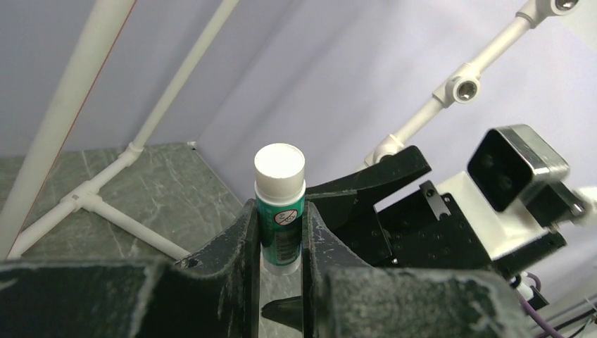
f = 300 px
Depth estimate for the spot at (526, 148), please. Reply in plain English. Estimated at 0.174 m.
Ranking the spot at (546, 152) and the spot at (141, 208) by distance from the camera, which comes out farther? Reply in plain English. The spot at (141, 208).
What's the depth to the spot at (520, 81)? Reply in plain English. Roughly 0.695 m from the viewpoint.
Pick the nearer of the spot at (260, 63) and the spot at (112, 238). Reply in plain English. It's the spot at (112, 238).
Quick one: depth of the spot at (567, 232)? Reply in plain English. The depth is 0.712 m.
